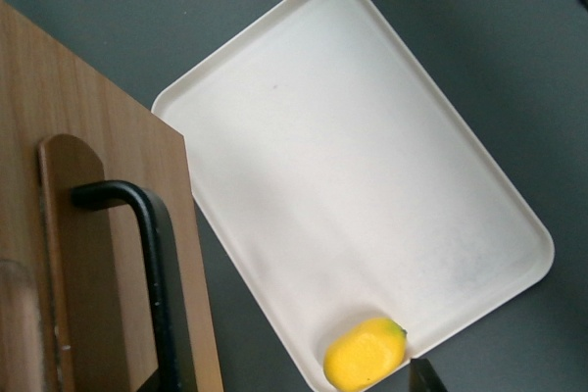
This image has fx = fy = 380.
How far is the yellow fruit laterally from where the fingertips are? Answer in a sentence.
The sideways correction needed to align the end effector with the yellow fruit is 2.1 in right.
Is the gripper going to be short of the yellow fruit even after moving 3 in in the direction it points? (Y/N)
Y
